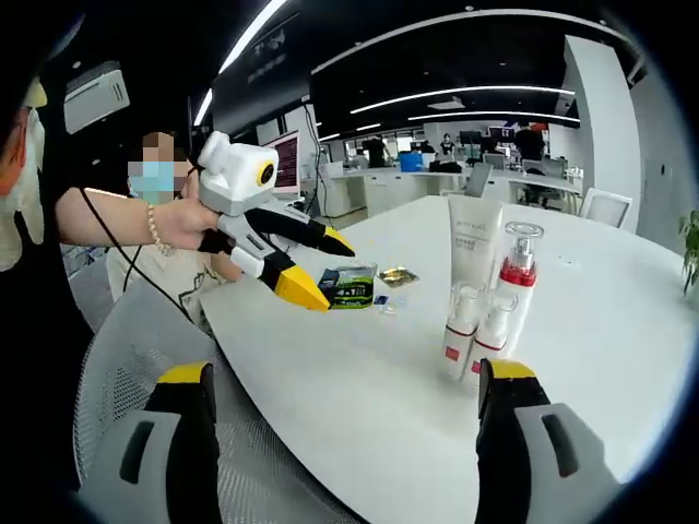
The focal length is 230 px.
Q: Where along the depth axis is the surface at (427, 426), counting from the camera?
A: about 177 mm
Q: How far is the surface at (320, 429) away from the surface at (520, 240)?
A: about 267 mm
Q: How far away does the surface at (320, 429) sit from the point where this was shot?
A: about 194 mm
